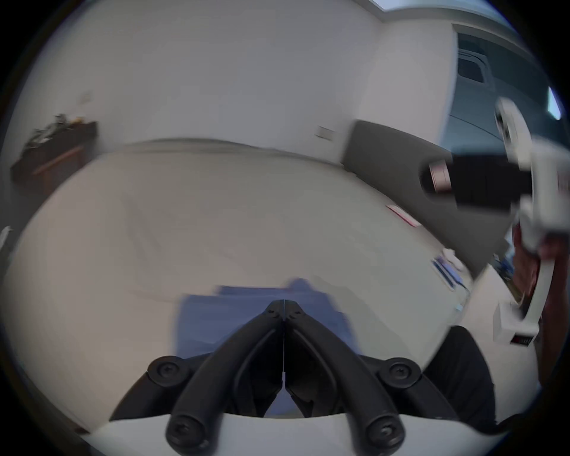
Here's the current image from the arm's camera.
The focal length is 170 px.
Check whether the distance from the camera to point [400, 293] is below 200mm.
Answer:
no
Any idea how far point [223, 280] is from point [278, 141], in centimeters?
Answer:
approximately 130.9cm
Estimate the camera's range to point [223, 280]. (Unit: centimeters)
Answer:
approximately 26.6cm
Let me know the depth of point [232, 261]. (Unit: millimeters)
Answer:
approximately 304mm
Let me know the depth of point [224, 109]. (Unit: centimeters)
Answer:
approximately 98.4cm
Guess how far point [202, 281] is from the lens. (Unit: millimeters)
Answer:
approximately 250mm
